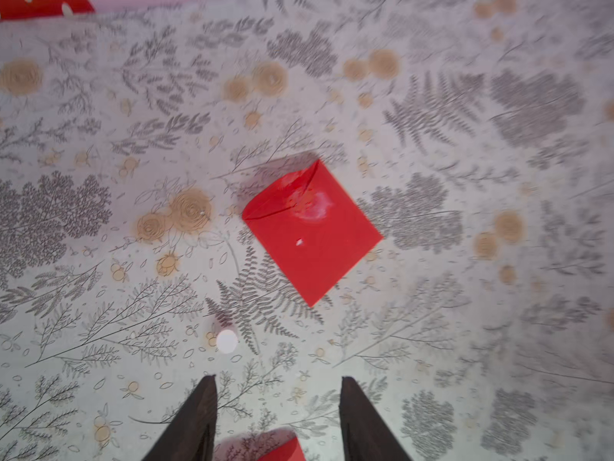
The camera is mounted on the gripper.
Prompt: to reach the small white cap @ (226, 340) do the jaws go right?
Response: No

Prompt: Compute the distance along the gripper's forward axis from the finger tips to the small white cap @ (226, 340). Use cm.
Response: About 10.9 centimetres

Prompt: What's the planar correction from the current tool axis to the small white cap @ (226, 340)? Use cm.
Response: Left 5.4 centimetres, then down 9.5 centimetres

